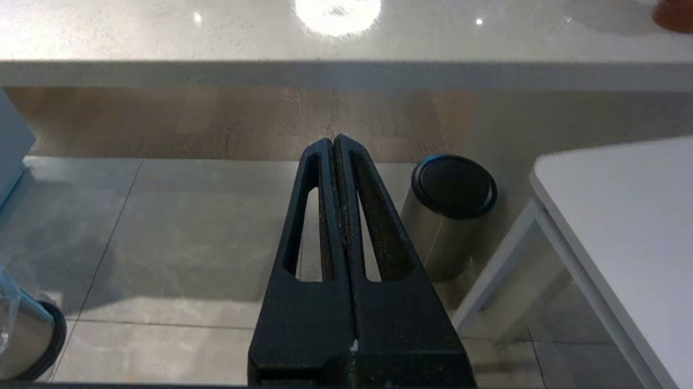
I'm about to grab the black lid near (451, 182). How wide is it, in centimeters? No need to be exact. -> ~20 centimeters
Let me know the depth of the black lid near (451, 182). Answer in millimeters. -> ~1010 millimeters
